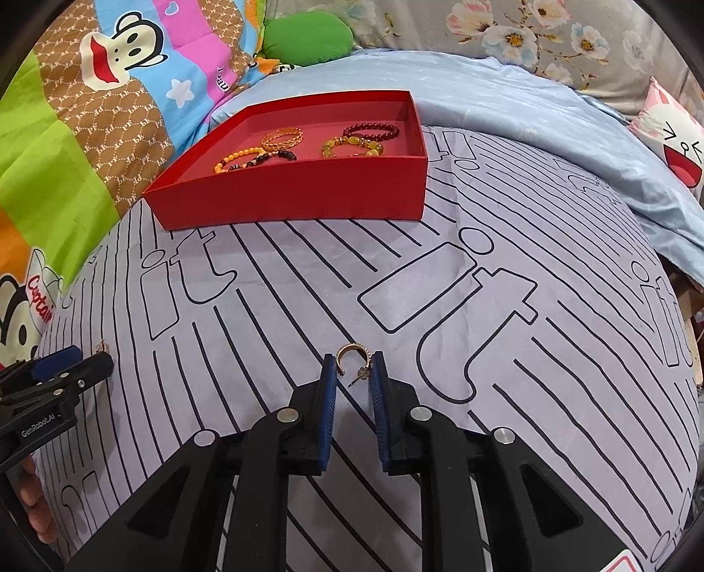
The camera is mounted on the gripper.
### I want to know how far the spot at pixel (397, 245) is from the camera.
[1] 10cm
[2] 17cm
[2]

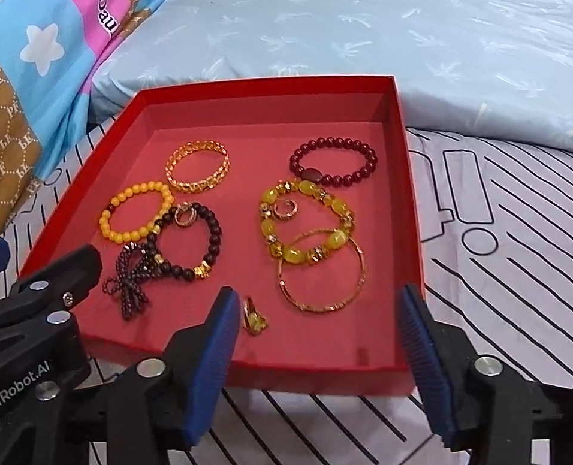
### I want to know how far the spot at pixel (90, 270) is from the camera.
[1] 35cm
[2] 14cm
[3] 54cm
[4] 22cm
[2]

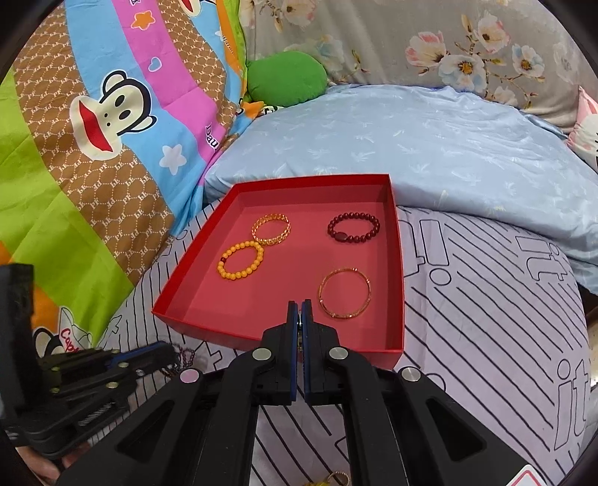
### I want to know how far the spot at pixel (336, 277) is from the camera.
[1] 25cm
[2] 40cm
[1]

